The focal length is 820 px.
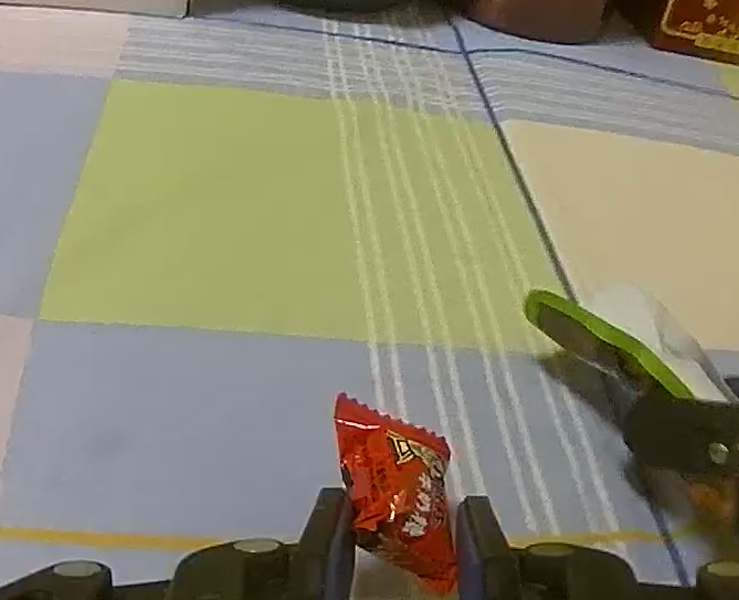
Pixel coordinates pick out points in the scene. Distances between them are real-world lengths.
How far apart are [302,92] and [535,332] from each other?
157mm

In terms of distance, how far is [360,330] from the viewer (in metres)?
0.250

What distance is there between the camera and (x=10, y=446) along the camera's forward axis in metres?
0.193

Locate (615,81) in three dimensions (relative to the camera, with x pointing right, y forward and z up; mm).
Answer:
(133, 426, 120)

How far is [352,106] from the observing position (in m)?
0.350

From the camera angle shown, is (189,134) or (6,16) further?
(6,16)

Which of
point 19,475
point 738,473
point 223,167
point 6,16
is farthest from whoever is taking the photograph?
point 6,16

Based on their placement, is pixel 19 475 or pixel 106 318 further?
pixel 106 318

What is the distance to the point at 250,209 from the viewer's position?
283 mm

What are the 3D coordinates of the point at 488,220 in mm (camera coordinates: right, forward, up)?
(45, 309, 30)

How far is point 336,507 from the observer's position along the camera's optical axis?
0.439 feet

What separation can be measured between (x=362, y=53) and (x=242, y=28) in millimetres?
61

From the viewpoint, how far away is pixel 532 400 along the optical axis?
9.53 inches

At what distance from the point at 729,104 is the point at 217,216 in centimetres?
31.7

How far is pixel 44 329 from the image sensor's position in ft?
0.736

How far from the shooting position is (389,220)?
0.296 meters

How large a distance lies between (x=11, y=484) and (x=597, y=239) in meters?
0.229
